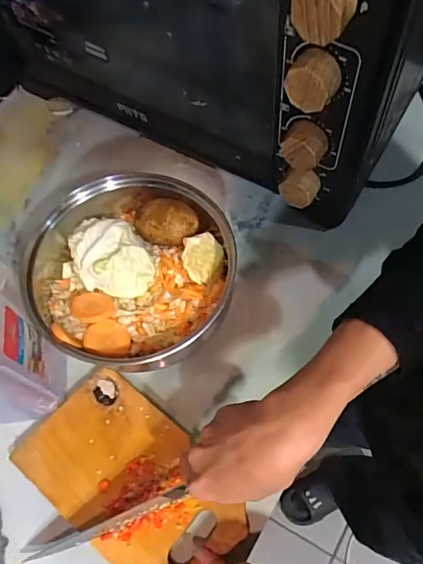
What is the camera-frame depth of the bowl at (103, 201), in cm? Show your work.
Opposite edges: (16, 266), (238, 266)
True span across the line of sight ≈ 23.6 cm
Span in the image = 238 - 16 = 222 px
Focal length ≈ 450 px
Distance = focal length · true span / span in the image = 450 · 23.6 / 222 = 47.8 cm
